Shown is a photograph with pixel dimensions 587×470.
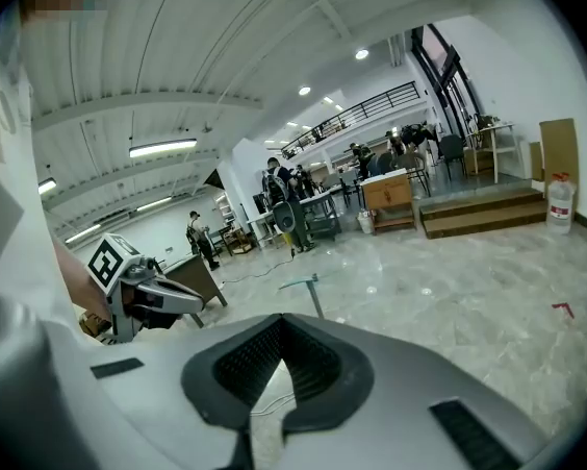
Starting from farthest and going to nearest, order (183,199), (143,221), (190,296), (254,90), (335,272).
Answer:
1. (183,199)
2. (143,221)
3. (254,90)
4. (335,272)
5. (190,296)

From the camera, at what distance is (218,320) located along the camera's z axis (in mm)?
1490

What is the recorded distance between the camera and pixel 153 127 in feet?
5.080

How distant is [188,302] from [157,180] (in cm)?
473.8

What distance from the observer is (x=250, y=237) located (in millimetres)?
4020

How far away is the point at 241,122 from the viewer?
2.580 meters

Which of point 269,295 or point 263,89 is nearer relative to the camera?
point 269,295

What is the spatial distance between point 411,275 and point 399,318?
461mm

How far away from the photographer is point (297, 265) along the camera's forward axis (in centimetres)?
218.7

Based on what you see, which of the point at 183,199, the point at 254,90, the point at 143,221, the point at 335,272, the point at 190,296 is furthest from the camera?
the point at 183,199

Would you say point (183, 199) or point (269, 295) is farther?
point (183, 199)

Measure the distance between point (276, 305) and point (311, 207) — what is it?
1.861m

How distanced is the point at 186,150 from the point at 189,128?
2.329ft

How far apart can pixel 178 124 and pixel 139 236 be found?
358.5cm

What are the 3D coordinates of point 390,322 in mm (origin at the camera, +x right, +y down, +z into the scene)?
(623, 557, 848)

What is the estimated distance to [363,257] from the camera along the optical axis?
5.577 feet

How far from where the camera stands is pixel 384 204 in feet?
6.056

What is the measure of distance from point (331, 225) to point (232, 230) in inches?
105.69

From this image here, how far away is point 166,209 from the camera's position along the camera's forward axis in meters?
3.967

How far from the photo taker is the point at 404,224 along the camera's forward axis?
201.2 cm

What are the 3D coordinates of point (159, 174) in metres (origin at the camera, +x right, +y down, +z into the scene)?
(-3.265, -1.473, 2.944)

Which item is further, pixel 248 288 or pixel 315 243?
pixel 315 243

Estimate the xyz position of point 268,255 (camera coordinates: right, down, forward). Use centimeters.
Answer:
(-50.2, 41.4, 305.6)
